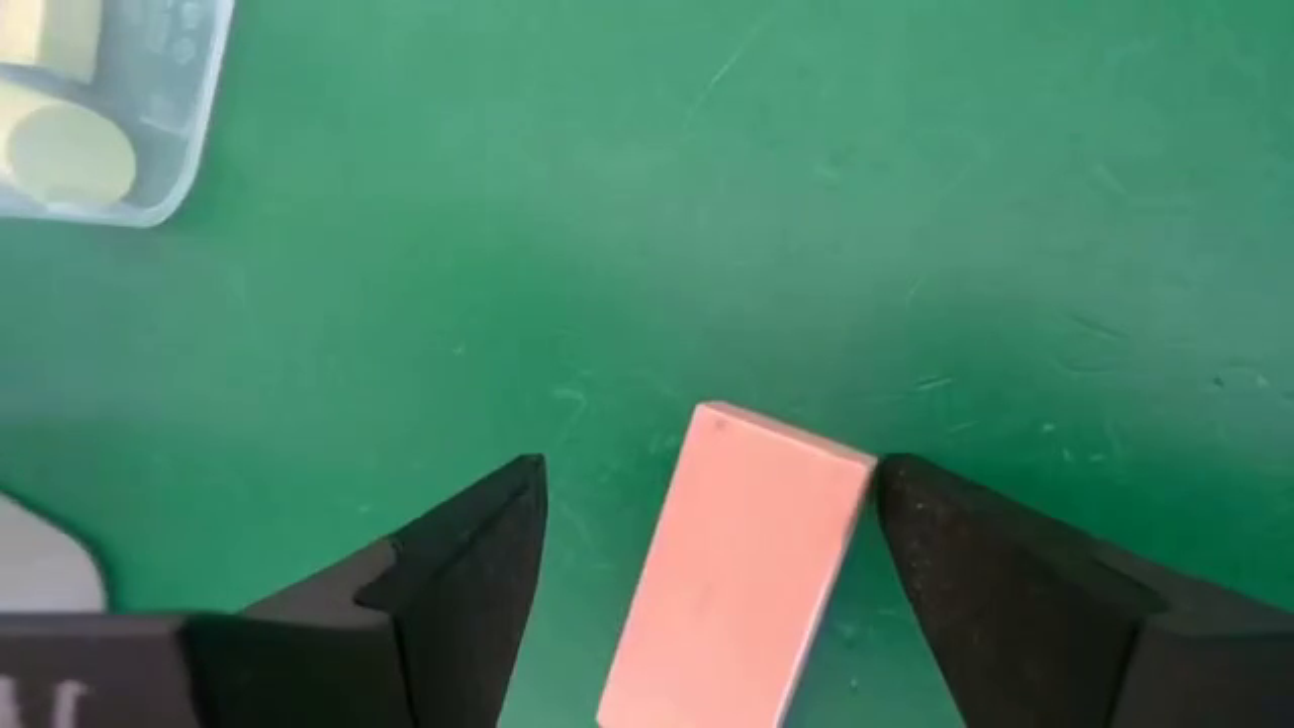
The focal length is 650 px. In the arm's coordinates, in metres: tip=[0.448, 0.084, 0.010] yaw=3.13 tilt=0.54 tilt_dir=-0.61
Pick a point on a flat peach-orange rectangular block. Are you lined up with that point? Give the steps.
Flat peach-orange rectangular block: pixel (738, 567)
Spot straight below the gripper: (713, 477)
Error right in the image ≈ 0.005 m
Error up in the image ≈ -0.014 m
Image right, in the arm's axes = (cos(yaw), sin(yaw)) = (cos(3.13), sin(3.13)) = (-1.000, 0.012)
Image up, in the arm's axes = (-sin(yaw), cos(yaw)) = (-0.012, -1.000)
Move = error right × image right + error up × image up = 0.005 × (-1.000, 0.012) + (-0.014) × (-0.012, -1.000) = (-0.005, 0.014) m
New position = tip + move = (0.448, 0.084) + (-0.005, 0.014) = (0.443, 0.098) m
Distance to move = √((-0.005)² + 0.014²) = 0.015 m
Lined up (within 0.02 m)? 0.015 < 0.02, so yes
